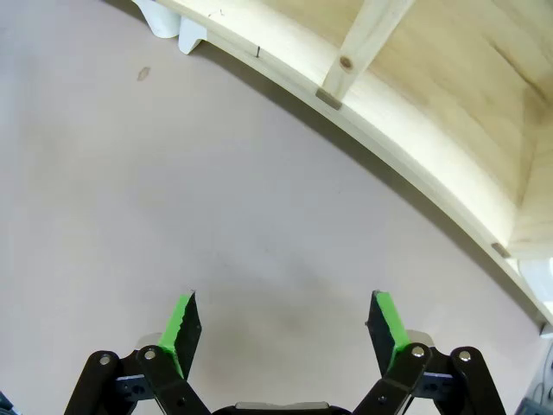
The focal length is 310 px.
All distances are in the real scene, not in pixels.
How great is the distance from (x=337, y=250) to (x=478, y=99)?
0.19 m

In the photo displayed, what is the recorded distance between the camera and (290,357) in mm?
243

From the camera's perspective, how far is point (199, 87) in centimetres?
26.8

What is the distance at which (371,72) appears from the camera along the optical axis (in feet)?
0.70

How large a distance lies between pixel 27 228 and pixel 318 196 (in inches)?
10.70

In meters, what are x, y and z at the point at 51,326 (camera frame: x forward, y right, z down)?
(0.216, -0.201, 0.100)

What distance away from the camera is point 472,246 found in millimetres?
281

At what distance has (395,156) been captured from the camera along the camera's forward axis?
0.711 ft

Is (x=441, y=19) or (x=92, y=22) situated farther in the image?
(x=92, y=22)

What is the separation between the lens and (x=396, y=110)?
21.0 centimetres

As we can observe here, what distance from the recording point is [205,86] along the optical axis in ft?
0.88

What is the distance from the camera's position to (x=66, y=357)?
0.21 meters

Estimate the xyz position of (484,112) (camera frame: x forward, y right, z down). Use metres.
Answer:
(0.226, 0.184, -0.090)

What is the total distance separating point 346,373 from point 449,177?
0.601 ft

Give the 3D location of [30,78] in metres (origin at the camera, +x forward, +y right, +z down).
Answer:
(0.246, -0.273, -0.151)

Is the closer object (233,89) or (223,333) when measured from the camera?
(223,333)

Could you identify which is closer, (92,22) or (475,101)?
(475,101)

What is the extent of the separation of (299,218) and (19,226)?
264 mm

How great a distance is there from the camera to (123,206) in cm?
24.3

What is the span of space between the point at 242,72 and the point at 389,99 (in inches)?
5.58

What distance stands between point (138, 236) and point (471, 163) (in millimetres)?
276
